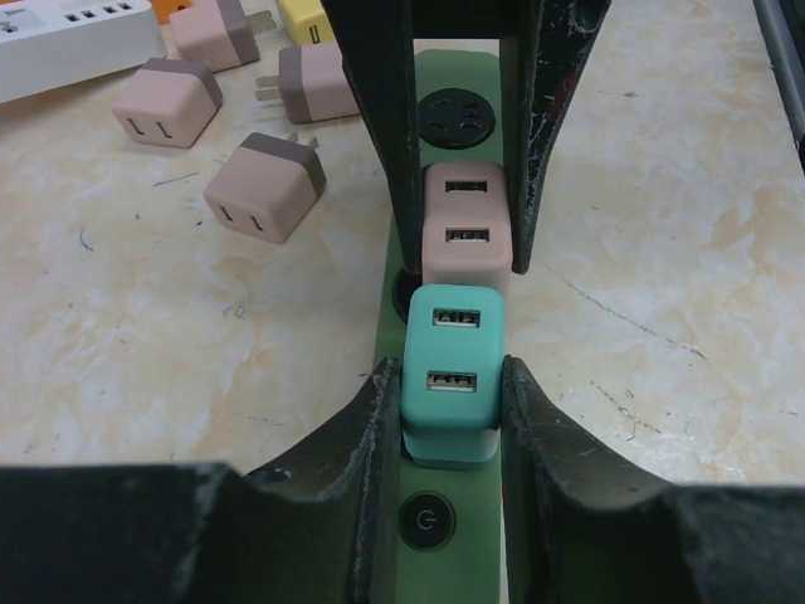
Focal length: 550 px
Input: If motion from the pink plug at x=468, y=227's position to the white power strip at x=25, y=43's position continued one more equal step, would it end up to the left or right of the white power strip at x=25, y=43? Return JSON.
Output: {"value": "left"}
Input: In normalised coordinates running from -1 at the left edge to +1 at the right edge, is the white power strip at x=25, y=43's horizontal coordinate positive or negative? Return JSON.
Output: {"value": "negative"}
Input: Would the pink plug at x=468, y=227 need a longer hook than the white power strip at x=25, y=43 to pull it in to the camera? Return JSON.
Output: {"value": "no"}
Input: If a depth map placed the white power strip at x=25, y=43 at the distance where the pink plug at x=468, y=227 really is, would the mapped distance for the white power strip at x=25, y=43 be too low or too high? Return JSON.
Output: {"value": "too low"}
